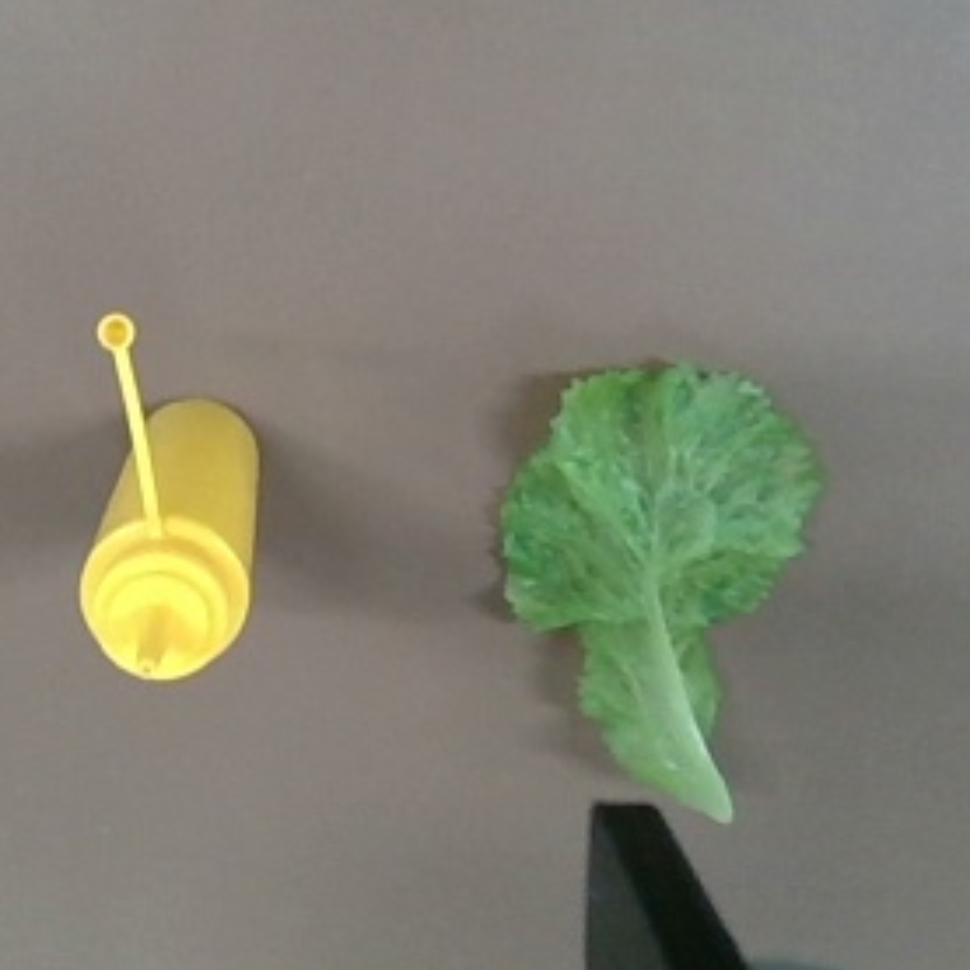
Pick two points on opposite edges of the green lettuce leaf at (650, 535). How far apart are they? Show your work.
True size ~ 14.0 cm
Edge pixels: (599, 722), (697, 368)
Apparent size = sqrt((697 - 599)**2 + (722 - 368)**2) = 367 px
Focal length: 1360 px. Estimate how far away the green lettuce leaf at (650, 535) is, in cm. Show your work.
Depth = focal length * true size / apparent size = 1360 * 14.0 / 367 = 51.9 cm
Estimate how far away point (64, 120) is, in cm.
49.1
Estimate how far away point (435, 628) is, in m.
0.533
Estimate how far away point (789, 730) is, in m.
0.543
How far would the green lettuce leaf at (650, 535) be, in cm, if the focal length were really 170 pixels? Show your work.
Depth = focal length * true size / apparent size = 170 * 14.0 / 367 = 6.5 cm
